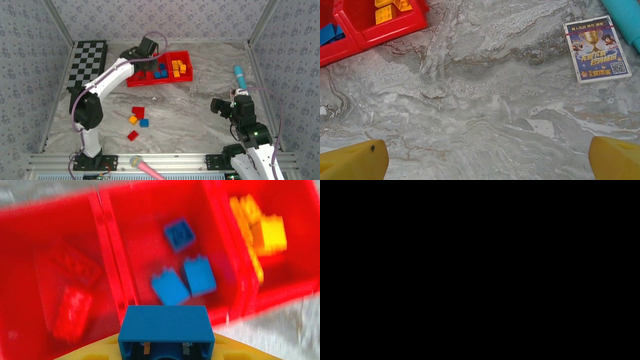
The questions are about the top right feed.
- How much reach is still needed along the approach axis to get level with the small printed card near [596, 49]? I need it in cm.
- Roughly 17.6cm.
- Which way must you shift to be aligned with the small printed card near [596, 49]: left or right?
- Right.
